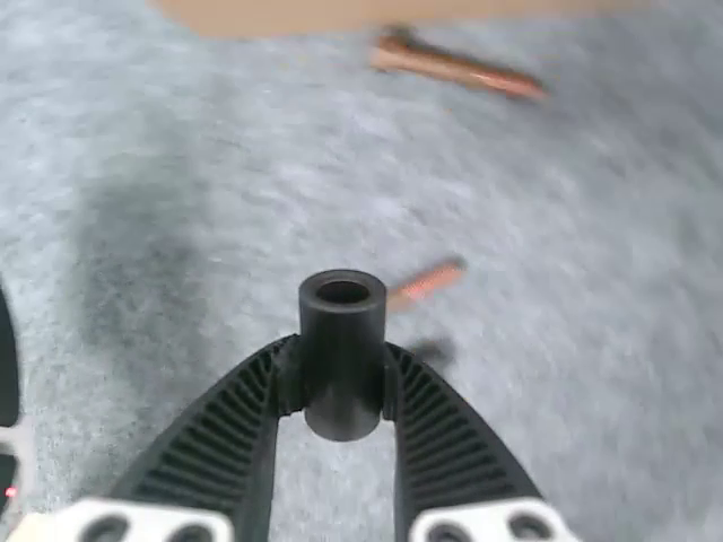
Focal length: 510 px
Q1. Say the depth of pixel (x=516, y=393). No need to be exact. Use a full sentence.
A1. Pixel (x=516, y=393) appears at a camera distance of 26 centimeters.

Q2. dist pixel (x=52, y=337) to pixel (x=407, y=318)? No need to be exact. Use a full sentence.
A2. The direct distance between pixel (x=52, y=337) and pixel (x=407, y=318) works out to 19 centimeters.

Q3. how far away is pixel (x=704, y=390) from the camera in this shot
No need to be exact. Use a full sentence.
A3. The camera is separated from pixel (x=704, y=390) by 25 centimeters.

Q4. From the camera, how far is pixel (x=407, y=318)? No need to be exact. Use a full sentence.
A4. The camera sees pixel (x=407, y=318) at a depth of 25 centimeters.

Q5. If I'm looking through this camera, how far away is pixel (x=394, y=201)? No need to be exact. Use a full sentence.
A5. The distance between the camera and pixel (x=394, y=201) comes out to 24 centimeters.

